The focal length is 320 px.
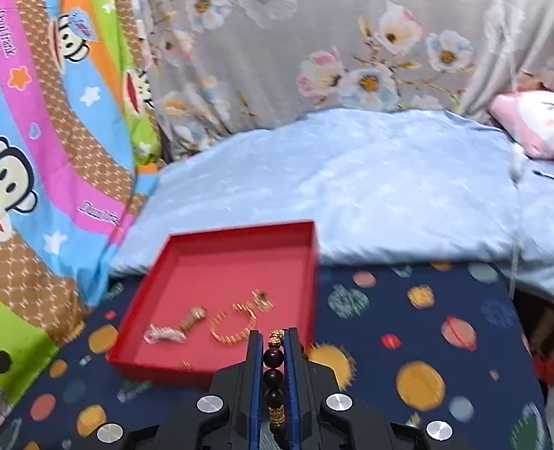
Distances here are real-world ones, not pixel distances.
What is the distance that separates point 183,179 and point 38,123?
464mm

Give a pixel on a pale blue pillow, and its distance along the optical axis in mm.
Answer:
(401, 193), 607 mm

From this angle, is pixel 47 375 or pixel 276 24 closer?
pixel 47 375

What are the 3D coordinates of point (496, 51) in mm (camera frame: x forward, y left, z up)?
(797, -741, 621)

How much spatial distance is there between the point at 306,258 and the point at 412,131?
72.5cm

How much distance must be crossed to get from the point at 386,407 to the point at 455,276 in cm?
23.9

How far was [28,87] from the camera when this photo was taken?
1.845ft

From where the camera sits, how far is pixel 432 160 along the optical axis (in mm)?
752

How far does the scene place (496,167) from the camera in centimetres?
67.2

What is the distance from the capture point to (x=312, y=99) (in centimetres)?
113.1

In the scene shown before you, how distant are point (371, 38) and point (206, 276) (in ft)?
3.102

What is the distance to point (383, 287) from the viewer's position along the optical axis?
1.389ft

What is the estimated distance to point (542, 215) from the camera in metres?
0.449

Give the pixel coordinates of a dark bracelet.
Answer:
[274,380]

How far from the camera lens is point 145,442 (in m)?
0.060

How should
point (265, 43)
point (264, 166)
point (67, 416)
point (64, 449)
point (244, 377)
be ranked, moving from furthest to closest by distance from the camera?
1. point (265, 43)
2. point (264, 166)
3. point (67, 416)
4. point (64, 449)
5. point (244, 377)

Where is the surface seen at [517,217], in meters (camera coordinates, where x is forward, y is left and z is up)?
(0.456, -0.424, 0.026)

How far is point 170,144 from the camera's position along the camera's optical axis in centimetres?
118.4

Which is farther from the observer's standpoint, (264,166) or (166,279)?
(264,166)
